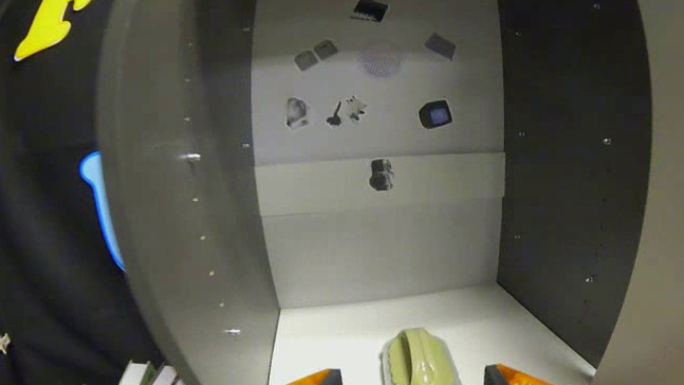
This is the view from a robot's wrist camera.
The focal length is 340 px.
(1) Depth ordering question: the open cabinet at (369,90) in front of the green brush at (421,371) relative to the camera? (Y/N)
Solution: N
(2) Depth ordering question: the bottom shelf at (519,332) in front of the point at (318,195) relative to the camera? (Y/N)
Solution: Y
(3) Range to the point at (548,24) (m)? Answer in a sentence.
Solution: Seen from the camera, the point at (548,24) lies at a depth of 0.303 m.
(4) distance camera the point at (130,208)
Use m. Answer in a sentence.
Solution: The point at (130,208) lies at roughly 0.152 m from the camera.
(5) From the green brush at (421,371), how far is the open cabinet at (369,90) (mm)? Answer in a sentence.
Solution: Going straight from the green brush at (421,371) to the open cabinet at (369,90) covers 392 mm.
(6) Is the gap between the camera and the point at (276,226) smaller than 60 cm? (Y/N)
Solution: Y
